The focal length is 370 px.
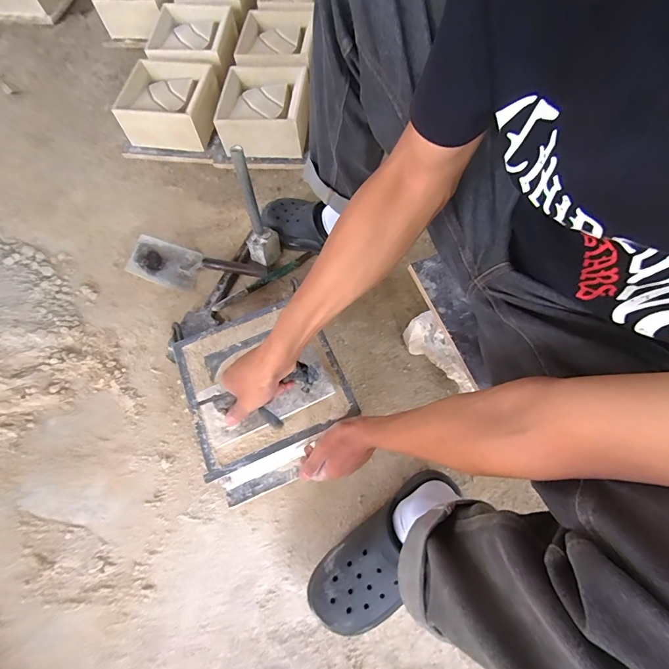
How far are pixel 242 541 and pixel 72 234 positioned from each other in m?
0.81

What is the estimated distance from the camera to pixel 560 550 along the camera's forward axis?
24.3cm

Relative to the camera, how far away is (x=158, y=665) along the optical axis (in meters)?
0.55

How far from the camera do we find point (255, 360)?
43.1 cm

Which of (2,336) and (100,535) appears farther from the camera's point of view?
(2,336)

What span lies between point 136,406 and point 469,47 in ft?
2.39

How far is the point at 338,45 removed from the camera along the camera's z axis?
0.46 meters

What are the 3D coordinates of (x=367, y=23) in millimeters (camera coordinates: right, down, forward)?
(37, -344, 408)

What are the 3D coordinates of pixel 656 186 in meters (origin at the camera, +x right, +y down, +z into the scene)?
(0.175, -0.081, 0.201)

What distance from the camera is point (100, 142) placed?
3.326 feet

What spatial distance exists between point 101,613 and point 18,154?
114.1cm

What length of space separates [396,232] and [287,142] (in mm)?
680

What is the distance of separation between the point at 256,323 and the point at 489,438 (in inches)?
16.35

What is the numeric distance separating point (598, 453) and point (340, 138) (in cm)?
51.1

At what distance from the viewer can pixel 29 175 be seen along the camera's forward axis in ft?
3.15

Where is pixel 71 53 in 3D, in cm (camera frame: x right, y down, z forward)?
(-82.8, -88.6, 116.3)

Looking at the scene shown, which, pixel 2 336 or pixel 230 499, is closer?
pixel 230 499

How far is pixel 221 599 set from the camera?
0.58m

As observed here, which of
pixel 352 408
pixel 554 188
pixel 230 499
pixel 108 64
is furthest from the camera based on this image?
pixel 108 64

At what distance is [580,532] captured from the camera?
0.774ft

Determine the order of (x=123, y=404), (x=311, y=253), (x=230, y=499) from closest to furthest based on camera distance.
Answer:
(x=230, y=499)
(x=123, y=404)
(x=311, y=253)

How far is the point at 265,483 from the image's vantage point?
2.008 feet

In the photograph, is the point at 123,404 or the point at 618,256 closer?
the point at 618,256
